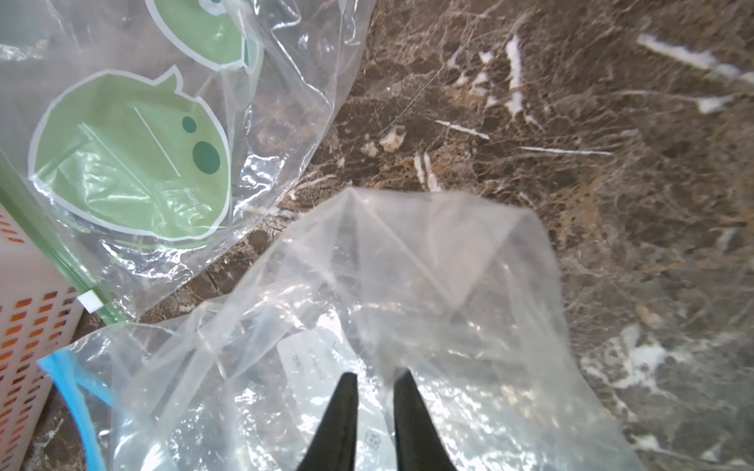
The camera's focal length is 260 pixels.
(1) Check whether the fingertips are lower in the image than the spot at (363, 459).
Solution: no
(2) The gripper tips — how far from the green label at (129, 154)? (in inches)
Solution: 6.7
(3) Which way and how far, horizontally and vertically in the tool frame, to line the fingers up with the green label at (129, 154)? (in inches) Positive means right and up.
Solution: -5.4, 2.4
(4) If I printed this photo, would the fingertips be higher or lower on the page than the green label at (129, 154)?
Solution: lower
